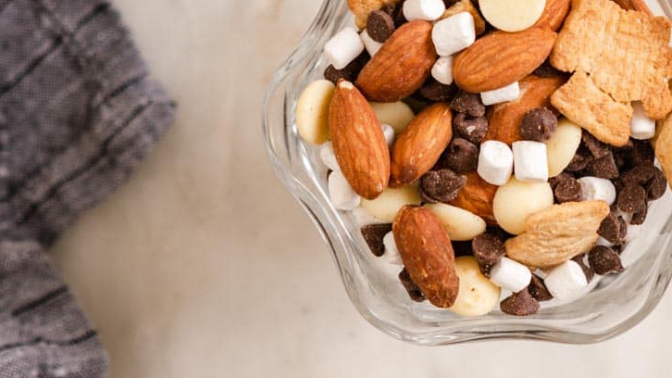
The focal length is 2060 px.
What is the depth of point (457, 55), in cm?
39.7
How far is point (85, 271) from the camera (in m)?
0.488
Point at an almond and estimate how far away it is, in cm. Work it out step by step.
Location: (359, 142)
Edges: (342, 83), (374, 197)
Span in pixels = √((374 - 342)² + (197 - 83)²) = 118 px
Real span ≈ 2.3 cm
Distance from the camera = focal length × real span / span in pixels = 2060 × 2.3 / 118 = 40.2 cm
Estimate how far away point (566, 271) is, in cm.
40.3
